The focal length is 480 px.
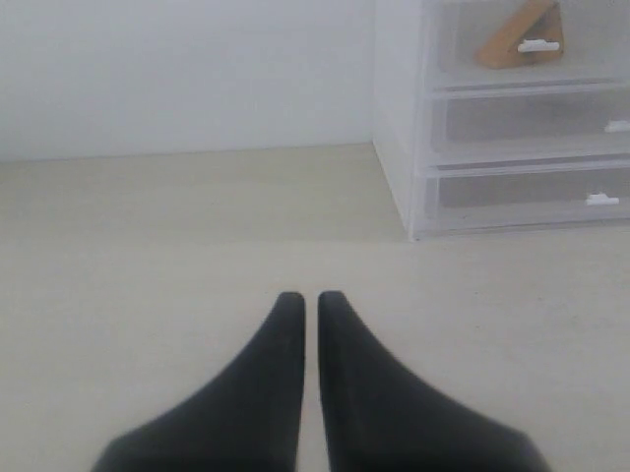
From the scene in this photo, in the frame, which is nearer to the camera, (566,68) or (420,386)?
(420,386)

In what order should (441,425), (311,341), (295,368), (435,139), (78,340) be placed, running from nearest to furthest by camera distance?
(441,425), (295,368), (311,341), (78,340), (435,139)

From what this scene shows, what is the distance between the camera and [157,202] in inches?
22.79

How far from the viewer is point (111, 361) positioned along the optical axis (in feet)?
1.199

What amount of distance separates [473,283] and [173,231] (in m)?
0.308

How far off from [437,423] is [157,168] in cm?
64.9

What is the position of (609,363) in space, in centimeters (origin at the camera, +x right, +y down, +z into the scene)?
(20.5, 10.3, 33.9)

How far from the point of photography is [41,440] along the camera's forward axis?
0.311 metres

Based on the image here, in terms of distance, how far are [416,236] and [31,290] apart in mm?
364

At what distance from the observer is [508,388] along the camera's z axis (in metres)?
0.325

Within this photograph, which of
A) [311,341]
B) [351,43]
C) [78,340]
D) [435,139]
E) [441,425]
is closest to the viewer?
[441,425]

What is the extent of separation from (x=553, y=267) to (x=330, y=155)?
33.0cm

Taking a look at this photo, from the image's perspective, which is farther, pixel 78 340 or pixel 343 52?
pixel 343 52

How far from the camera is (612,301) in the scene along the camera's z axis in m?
0.392

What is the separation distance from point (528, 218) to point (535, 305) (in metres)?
0.118

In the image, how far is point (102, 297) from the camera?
0.432 m

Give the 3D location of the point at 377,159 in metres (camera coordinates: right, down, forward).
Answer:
(0.086, -0.073, 0.649)

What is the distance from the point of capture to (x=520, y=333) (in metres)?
0.367

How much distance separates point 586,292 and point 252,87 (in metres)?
0.466

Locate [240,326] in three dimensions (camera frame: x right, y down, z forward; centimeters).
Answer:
(-5.8, 9.0, 38.9)

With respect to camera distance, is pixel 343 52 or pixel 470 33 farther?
pixel 343 52

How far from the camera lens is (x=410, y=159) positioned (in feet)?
1.494

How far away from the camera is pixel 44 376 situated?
357 mm
